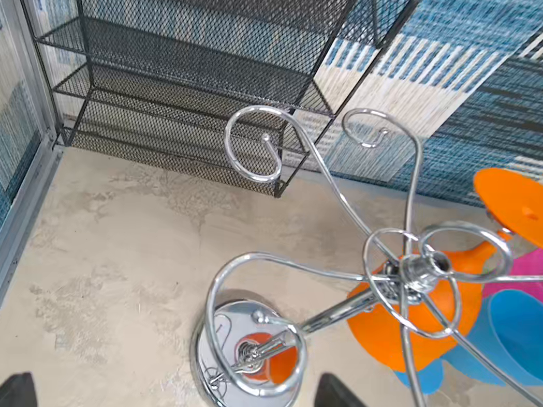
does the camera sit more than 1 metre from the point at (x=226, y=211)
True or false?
False
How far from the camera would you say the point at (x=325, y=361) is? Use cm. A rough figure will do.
52 centimetres
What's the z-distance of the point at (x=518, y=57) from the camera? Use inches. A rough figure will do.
21 inches
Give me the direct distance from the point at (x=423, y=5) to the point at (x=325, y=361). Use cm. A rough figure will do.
43 centimetres
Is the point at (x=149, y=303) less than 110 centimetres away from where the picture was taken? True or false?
True
